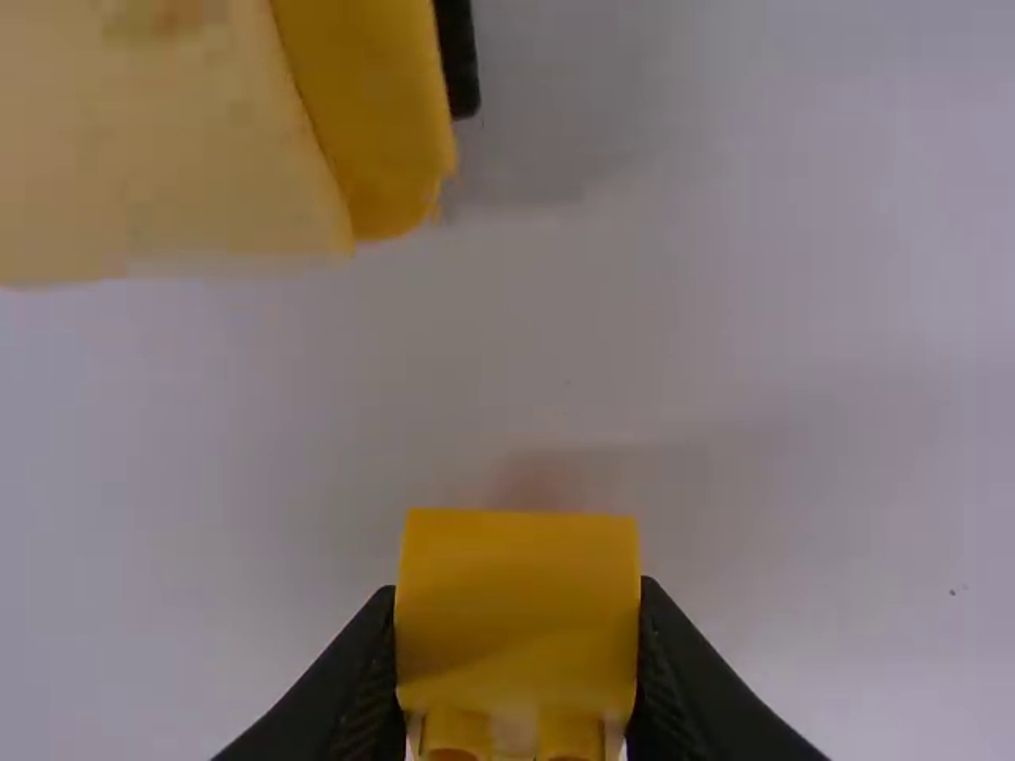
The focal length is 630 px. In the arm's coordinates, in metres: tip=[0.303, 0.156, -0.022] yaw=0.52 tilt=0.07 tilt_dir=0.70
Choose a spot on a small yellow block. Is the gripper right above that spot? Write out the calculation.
Small yellow block: pixel (517, 579)
Spot straight below the gripper: (513, 615)
Error right in the picture ≈ 0.001 m
Error up in the picture ≈ 0.016 m
Picture right, in the arm's axes = (cos(yaw), sin(yaw)) = (cos(0.52), sin(0.52)) = (0.868, 0.497)
Picture up, in the arm's axes = (-sin(yaw), cos(yaw)) = (-0.497, 0.868)
Move = error right × picture right + error up × picture up = 0.001 × (0.868, 0.497) + 0.016 × (-0.497, 0.868) = (-0.007, 0.014) m
Target = tip + move = (0.303, 0.156) + (-0.007, 0.014) = (0.296, 0.170) m
Length of the move = √((-0.007)² + 0.014²) = 0.016 m
Lined up (within 0.02 m)? 0.016 < 0.02, so yes
